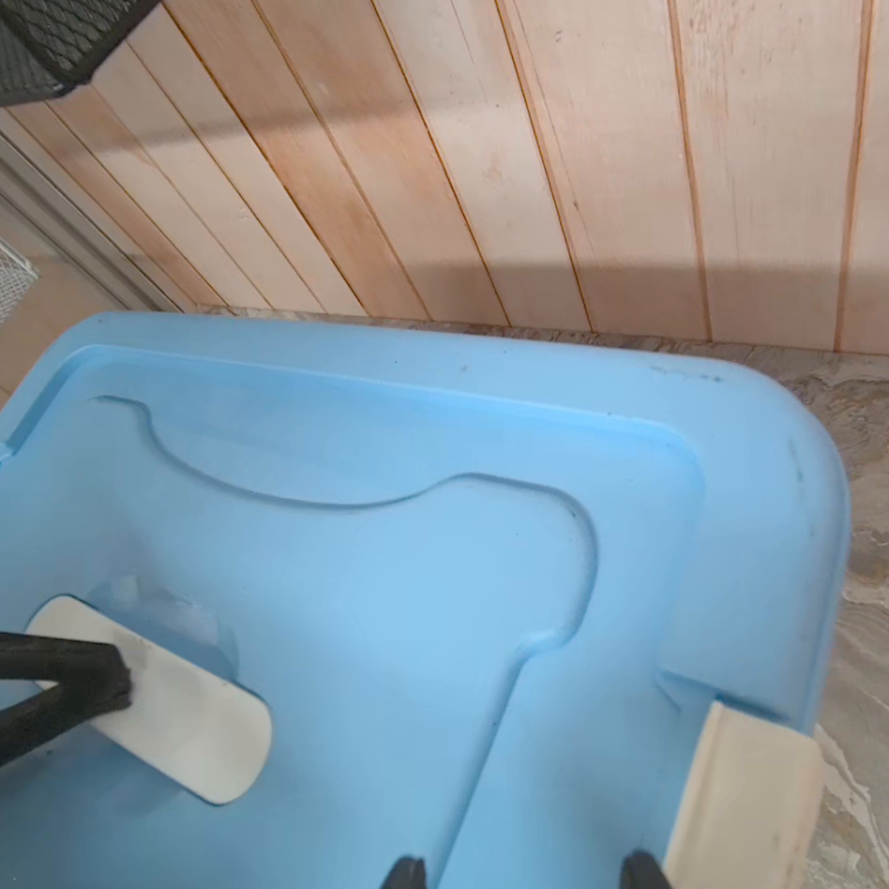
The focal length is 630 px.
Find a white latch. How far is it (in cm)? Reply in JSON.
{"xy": [745, 806], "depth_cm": 10.7}
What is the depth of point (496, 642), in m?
0.139
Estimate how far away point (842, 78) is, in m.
0.238
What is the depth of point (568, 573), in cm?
14.0
